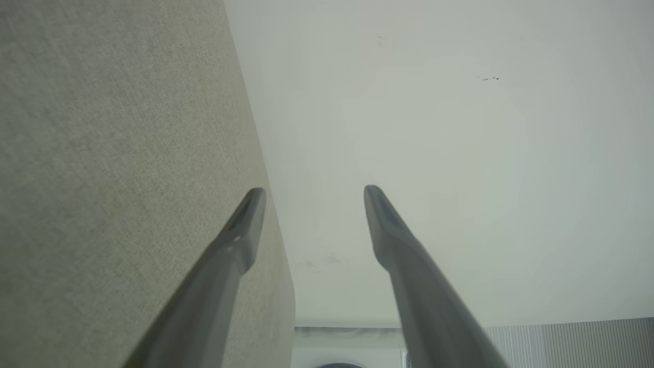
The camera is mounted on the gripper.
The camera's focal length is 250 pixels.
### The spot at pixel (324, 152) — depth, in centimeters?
Roughly 68.2 centimeters.

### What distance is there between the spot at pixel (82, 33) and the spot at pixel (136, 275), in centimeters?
~14.8 centimeters

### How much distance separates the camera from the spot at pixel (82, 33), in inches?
Roughly 5.1 inches from the viewpoint.

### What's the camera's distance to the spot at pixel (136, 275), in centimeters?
The spot at pixel (136, 275) sits about 16.1 centimeters away.

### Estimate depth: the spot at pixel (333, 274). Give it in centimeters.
Looks like 98.2 centimeters.

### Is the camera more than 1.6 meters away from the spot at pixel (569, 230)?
no

